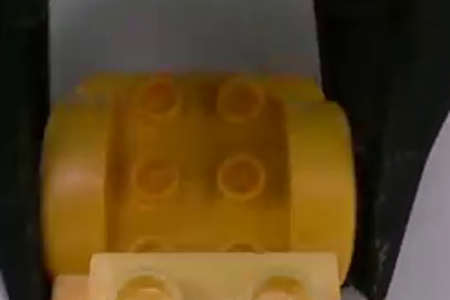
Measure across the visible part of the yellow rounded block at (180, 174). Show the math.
Physical span ≈ 5.2 cm
Opposite edges: (42, 173), (351, 177)
Span in pixels = √((351 − 42)² + (177 − 173)²) = 309 px
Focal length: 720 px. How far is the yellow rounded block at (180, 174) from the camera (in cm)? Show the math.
Distance from the camera = focal length × physical span ÷ span in pixels = 720 × 5.2 ÷ 309 = 12.1 cm
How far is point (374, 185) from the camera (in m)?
0.134
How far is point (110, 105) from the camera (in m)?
0.130
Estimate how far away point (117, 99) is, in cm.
13.2
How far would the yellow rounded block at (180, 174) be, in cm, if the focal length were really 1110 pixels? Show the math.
Distance from the camera = focal length × physical span ÷ span in pixels = 1110 × 5.2 ÷ 309 = 18.7 cm
